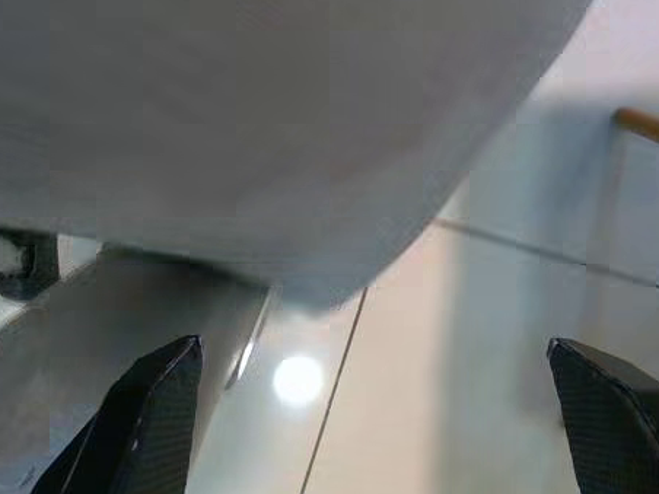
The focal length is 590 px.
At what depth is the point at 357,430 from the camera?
69.9 centimetres

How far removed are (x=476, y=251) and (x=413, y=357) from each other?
14.1 cm

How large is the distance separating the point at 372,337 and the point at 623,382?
587 mm

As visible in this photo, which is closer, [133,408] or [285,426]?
[133,408]

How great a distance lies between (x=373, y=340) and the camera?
67.2 cm

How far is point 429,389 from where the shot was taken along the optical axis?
690 millimetres

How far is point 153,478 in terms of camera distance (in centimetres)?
8.3

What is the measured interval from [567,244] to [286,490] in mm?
444

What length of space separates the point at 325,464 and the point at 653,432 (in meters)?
0.673

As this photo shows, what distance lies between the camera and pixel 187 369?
0.341ft

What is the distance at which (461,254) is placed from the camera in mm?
659

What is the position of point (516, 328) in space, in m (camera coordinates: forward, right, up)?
(0.678, 0.215, -0.095)

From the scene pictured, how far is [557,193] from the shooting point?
651mm

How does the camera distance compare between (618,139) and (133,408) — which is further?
(618,139)

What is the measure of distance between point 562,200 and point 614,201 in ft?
0.193

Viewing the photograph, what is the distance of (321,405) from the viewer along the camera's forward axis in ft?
2.259

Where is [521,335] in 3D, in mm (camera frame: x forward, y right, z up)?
(680, 221, -103)

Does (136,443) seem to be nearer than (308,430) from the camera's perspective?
Yes

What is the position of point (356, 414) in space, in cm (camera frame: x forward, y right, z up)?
(69.5, 3.1, -20.0)

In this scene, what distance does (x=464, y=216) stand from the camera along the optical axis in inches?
25.71

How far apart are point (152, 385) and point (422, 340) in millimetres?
608
